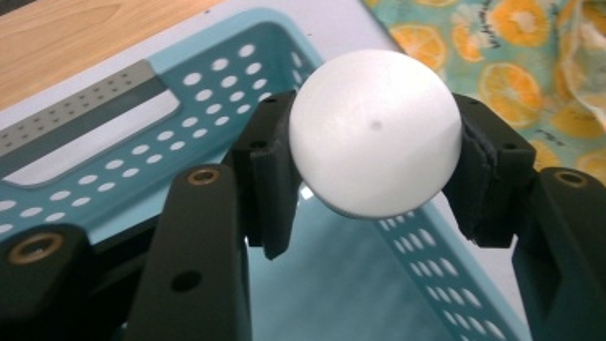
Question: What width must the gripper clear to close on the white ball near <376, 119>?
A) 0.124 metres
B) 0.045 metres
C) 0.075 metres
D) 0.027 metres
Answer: B)

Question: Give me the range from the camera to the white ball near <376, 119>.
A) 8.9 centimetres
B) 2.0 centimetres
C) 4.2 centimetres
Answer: A)

